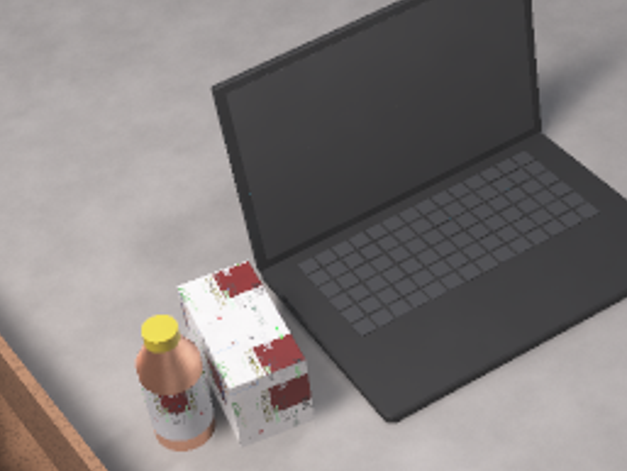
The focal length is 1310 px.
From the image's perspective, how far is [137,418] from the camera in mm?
1140

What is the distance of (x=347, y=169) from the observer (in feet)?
4.063

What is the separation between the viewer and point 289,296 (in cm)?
121.3

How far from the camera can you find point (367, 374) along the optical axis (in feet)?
3.733

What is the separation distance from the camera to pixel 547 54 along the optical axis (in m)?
1.453

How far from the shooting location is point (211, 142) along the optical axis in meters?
1.403

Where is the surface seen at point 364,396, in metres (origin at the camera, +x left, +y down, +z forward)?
(-0.044, 0.138, 1.129)

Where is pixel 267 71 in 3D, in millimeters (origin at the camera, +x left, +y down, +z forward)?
(41, -141, 1144)

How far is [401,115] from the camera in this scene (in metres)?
1.243

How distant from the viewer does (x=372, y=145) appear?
4.069 ft

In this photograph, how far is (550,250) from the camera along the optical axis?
122.5 cm
